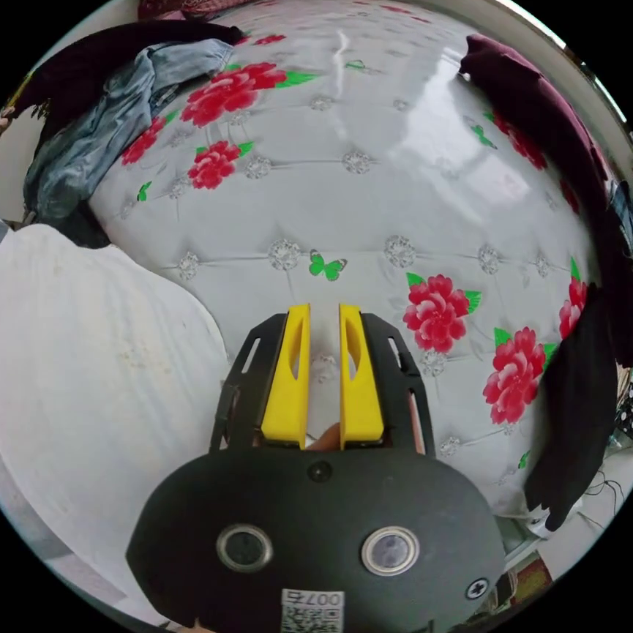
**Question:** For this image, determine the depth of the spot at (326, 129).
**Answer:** approx. 18.1 centimeters

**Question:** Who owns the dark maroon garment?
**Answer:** Can't tell from the photo

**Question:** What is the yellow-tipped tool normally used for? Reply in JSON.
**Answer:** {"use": "gripping and picking up objects"}

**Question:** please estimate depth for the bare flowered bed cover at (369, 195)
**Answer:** approx. 18.4 centimeters

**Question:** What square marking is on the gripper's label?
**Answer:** A QR-style code

